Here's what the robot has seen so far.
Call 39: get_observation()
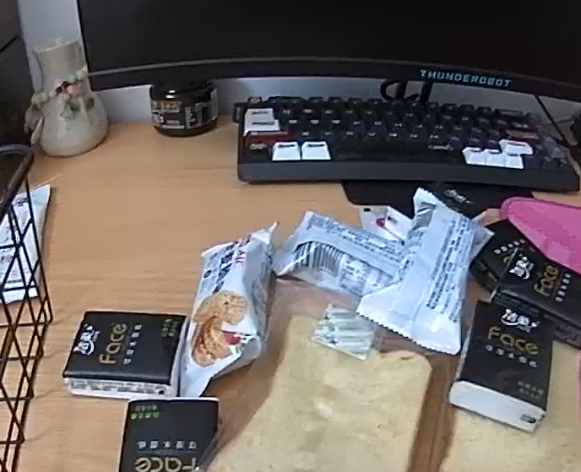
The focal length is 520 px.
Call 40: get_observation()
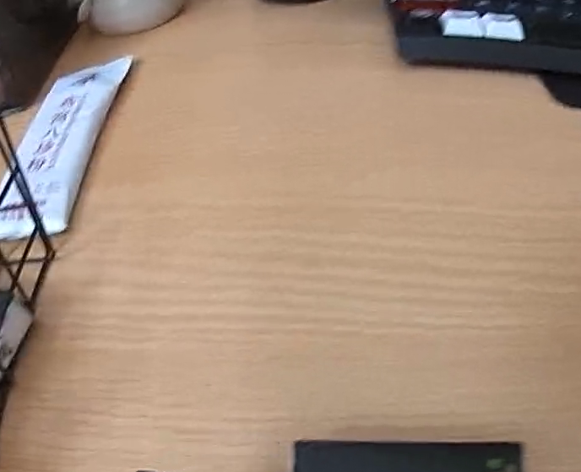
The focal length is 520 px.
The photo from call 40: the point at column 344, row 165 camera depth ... 226 mm
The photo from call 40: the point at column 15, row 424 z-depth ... 158 mm
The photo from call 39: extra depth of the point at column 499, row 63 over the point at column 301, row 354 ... 100 mm
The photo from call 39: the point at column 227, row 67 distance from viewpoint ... 358 mm
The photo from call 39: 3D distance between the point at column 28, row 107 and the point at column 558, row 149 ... 535 mm
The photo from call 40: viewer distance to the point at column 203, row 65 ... 297 mm
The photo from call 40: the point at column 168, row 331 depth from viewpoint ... 178 mm
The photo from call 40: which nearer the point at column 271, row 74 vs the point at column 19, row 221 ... the point at column 19, row 221
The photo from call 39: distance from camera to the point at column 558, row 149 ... 455 mm
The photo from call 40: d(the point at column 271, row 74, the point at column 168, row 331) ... 165 mm
